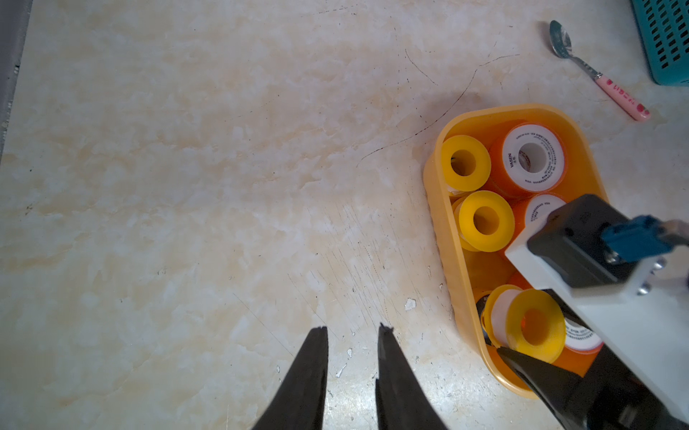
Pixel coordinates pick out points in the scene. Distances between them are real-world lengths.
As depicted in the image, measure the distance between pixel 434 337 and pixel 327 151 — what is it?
228 mm

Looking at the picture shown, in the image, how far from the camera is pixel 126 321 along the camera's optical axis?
0.241m

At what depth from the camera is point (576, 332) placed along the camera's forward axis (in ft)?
0.709

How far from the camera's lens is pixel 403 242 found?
0.900 ft

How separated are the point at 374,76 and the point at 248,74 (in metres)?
0.158

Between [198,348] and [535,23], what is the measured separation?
57.7 centimetres

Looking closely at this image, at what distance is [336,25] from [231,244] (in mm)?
293

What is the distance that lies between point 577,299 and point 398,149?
213 mm

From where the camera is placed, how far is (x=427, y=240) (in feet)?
0.908

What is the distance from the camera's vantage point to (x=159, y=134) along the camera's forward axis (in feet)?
0.908

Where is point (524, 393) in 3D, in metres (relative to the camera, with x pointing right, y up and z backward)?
(0.143, -0.140, -0.193)

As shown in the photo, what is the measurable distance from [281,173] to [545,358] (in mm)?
288

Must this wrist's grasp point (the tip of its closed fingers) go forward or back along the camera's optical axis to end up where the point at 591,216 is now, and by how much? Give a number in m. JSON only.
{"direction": "forward", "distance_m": 0.022}

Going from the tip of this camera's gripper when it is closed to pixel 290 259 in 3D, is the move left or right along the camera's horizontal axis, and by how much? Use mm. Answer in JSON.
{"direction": "left", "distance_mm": 61}

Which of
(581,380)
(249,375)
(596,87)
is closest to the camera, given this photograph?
(581,380)

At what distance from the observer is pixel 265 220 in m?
0.268

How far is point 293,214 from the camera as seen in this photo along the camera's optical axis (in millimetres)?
271

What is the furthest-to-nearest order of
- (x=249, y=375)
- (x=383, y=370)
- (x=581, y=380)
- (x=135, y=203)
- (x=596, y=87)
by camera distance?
(x=596, y=87) → (x=135, y=203) → (x=249, y=375) → (x=581, y=380) → (x=383, y=370)

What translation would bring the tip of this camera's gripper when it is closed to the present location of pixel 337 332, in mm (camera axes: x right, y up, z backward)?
(-10, -73, -158)

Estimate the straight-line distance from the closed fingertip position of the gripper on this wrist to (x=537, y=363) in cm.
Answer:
15.5

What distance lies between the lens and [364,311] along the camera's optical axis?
258mm

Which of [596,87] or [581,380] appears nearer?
[581,380]

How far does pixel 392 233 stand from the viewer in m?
0.275

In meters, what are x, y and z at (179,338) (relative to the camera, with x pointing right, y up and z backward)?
(-0.168, -0.124, -0.242)

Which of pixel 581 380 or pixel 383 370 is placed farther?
pixel 581 380

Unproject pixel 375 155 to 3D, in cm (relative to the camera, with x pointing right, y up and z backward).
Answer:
(3.5, 5.9, -29.0)

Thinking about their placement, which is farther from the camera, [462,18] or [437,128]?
[462,18]
